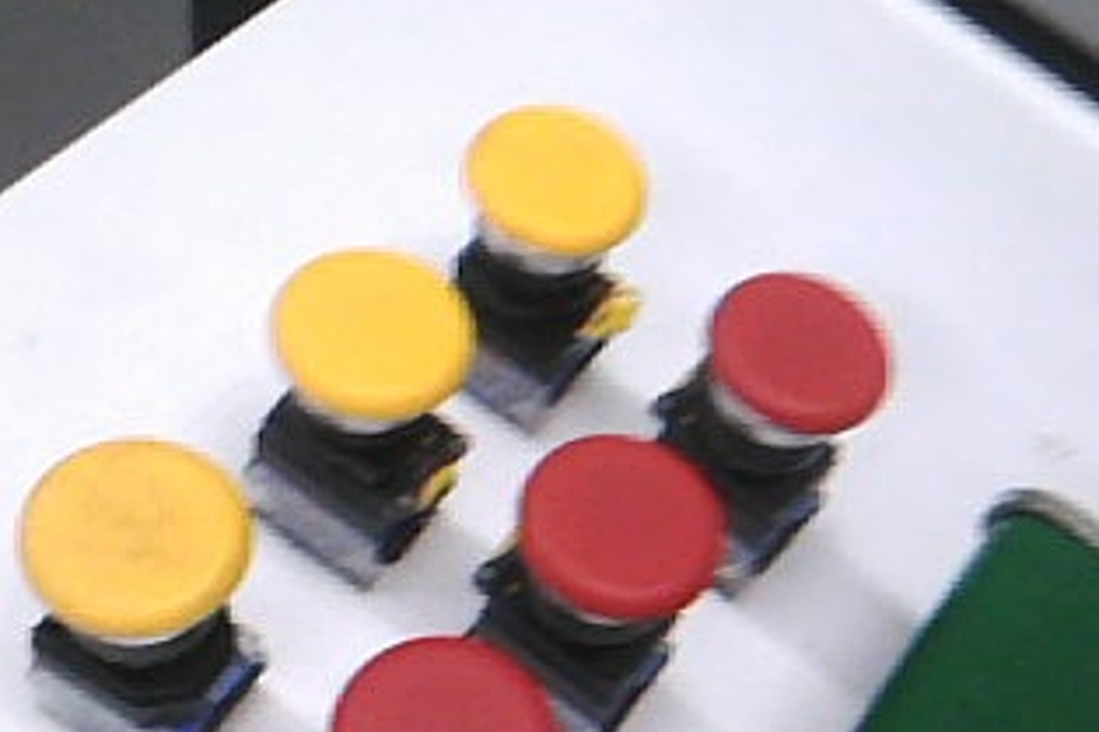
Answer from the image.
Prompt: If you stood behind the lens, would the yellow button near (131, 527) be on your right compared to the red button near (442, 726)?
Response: No.

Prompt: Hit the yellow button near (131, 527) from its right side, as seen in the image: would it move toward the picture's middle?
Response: No.

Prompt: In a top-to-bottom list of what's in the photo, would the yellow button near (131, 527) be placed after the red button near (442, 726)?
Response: No.

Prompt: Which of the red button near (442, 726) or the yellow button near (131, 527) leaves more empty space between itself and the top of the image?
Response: The red button.

